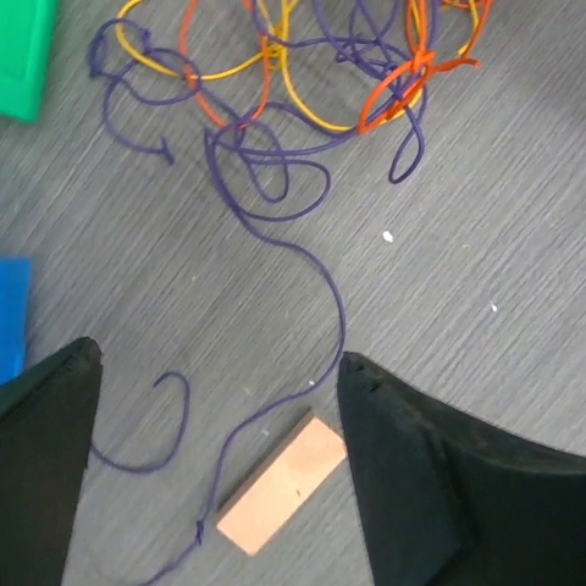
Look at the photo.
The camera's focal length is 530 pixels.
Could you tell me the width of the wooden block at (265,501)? about 1.1 inches
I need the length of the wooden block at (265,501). about 2.9 inches
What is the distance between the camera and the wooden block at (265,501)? about 10.1 inches
